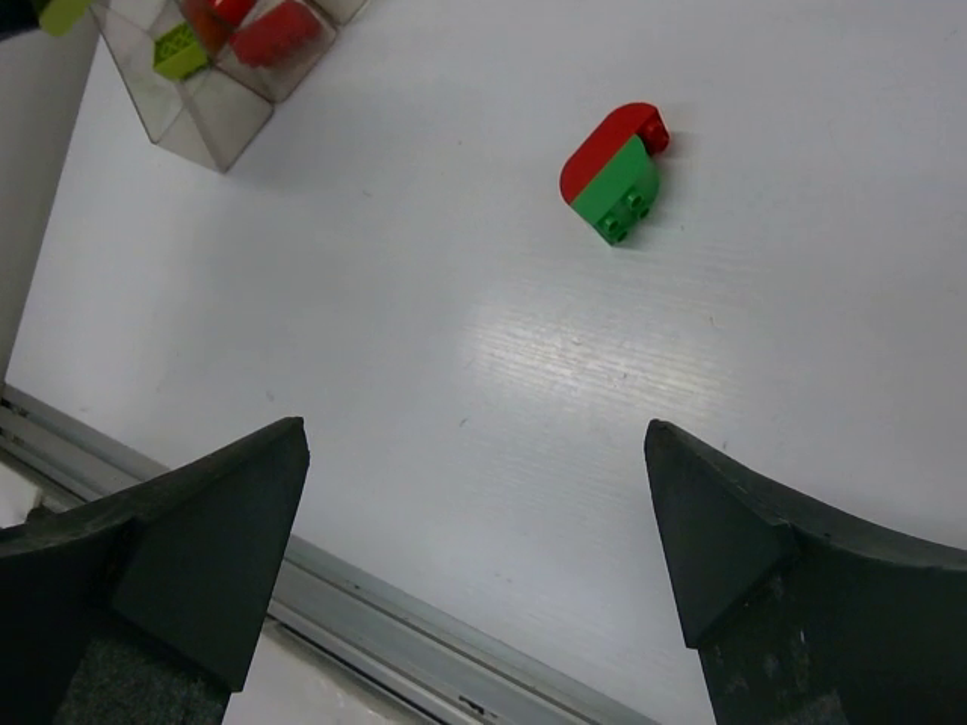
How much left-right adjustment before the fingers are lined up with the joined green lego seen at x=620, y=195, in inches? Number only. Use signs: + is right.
2.6

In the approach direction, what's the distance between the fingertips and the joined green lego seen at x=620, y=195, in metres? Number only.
0.169

